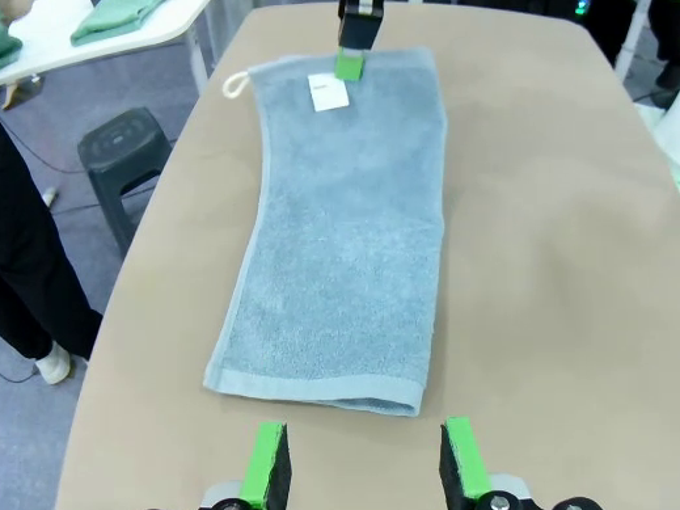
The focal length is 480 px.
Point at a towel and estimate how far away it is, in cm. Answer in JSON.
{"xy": [332, 315], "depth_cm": 38.3}
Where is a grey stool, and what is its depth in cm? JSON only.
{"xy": [125, 151], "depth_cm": 121.8}
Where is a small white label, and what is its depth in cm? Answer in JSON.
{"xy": [329, 93], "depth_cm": 39.4}
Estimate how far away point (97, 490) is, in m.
0.310
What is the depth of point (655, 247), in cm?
41.9
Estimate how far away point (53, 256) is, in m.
0.889
